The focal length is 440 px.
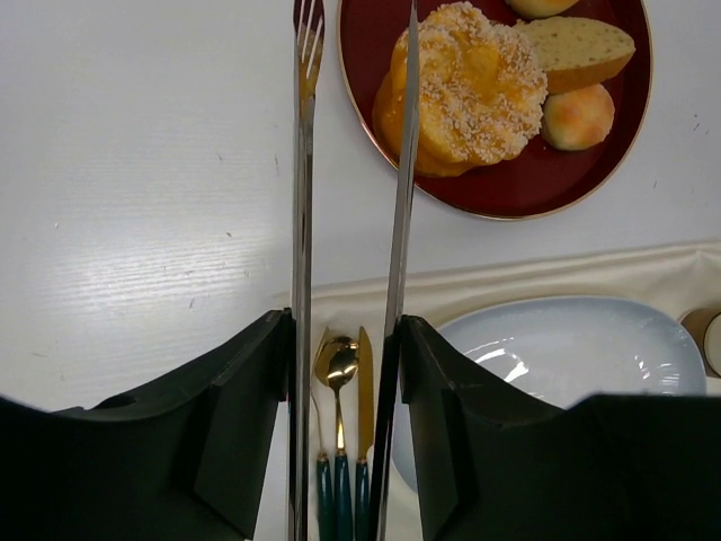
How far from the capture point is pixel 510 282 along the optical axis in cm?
40.4

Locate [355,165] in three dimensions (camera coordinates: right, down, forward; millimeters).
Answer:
(-4, -94, 379)

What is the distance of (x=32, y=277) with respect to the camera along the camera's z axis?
32.8 cm

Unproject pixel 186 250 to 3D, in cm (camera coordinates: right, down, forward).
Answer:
(-13.8, -1.9, 35.1)

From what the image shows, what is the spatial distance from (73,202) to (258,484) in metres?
0.31

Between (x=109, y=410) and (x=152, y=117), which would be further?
(x=152, y=117)

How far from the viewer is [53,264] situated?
1.085 feet

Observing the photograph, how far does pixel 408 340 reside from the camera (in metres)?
0.14

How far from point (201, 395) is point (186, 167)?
0.31 m

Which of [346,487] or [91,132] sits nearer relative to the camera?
[91,132]

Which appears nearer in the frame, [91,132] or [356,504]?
[91,132]

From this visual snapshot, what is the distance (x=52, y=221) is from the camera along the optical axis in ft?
1.08

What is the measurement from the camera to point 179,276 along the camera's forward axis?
13.78 inches

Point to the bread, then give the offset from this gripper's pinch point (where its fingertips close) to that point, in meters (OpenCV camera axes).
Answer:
(468, 85), offset (0.088, -0.161, 0.185)

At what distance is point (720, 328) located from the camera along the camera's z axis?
406 mm

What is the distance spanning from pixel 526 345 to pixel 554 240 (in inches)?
4.10

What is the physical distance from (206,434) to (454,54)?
317mm

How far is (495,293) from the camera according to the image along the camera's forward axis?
397mm
